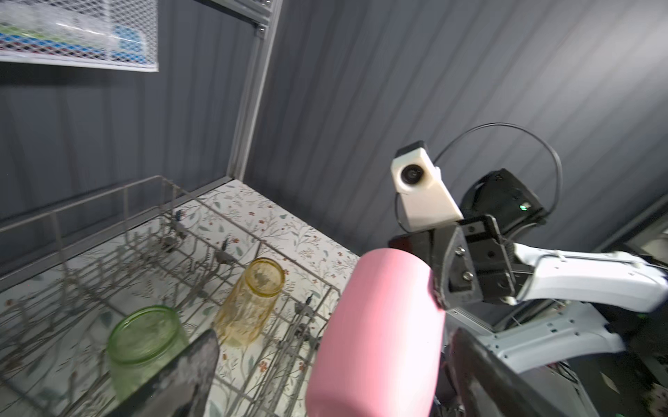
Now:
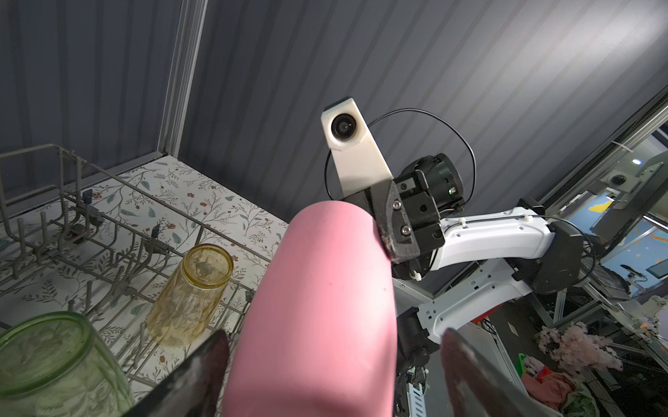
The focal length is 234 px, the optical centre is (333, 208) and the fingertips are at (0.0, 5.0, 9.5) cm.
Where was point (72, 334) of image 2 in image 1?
[166, 324]
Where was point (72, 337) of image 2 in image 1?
[166, 326]
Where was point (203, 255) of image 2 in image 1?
[260, 267]
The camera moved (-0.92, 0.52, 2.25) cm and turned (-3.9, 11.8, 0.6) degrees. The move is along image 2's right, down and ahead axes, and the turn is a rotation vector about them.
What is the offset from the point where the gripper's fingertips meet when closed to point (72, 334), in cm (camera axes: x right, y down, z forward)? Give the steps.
Match in image 1: (166, 324)
Lens distortion: small
Without the rotation = (166, 324) rotated by (3.9, -11.8, -0.6) degrees = (89, 327)
Parallax in x = 89 - 72 = 17 px
Pixels from centre = 89 - 333 = -244 px
Depth = (focal length · move right - pixels from centre · move ahead) / parallax = (234 · (-0.92) - (-244) · 2.25) / 17 = (-215.28 - (-549)) / 17 = 333.72 / 17 = 19.6 cm
Right of the camera ≈ -22.0 cm
Down from the camera ≈ 10.0 cm
Offset = (right, down, depth) - fingertips = (-22.0, 10.0, 19.6) - (0.0, 5.0, 9.5) = (-22.0, 5.0, 10.1) cm
Is that point where the fingertips would close? no
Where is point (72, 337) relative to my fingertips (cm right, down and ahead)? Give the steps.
Match in image 1: (166, 326)
Lens distortion: small, but non-square pixels can throw off triangulation
Depth by eye ≈ 19.1 cm
Right of the camera ≈ -21.4 cm
Down from the camera ≈ 9.9 cm
Offset = (right, down, depth) - fingertips = (-21.4, 9.9, 19.1) - (0.0, 5.0, 9.5) = (-21.4, 4.9, 9.6) cm
Is that point where the fingertips would close? no
